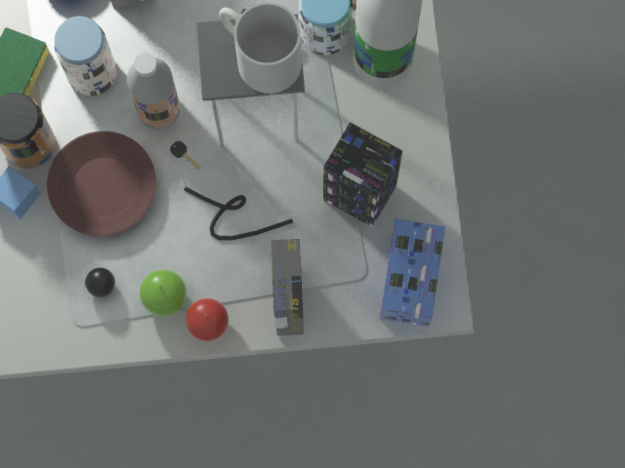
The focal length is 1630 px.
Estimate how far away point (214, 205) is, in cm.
235.2
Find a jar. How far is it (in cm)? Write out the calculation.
Position in the image: (85, 56)
Edge pixels: (60, 64), (108, 47)
Span in pixels = sqrt((108 - 60)^2 + (64 - 47)^2) = 51 px
Physical span ≈ 7.1 cm
Distance = focal length * physical span / span in pixels = 1630 * 7.1 / 51 = 226.9 cm
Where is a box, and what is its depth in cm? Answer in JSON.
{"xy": [361, 174], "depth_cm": 218.3}
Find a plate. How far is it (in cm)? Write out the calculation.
Position in the image: (102, 183)
Edge pixels: (47, 183), (155, 183)
Span in pixels = 155 - 47 = 108 px
Physical span ≈ 15.6 cm
Distance = focal length * physical span / span in pixels = 1630 * 15.6 / 108 = 235.4 cm
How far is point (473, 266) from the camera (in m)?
3.284
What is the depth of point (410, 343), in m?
3.247
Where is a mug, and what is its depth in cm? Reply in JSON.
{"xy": [266, 43], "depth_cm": 214.8}
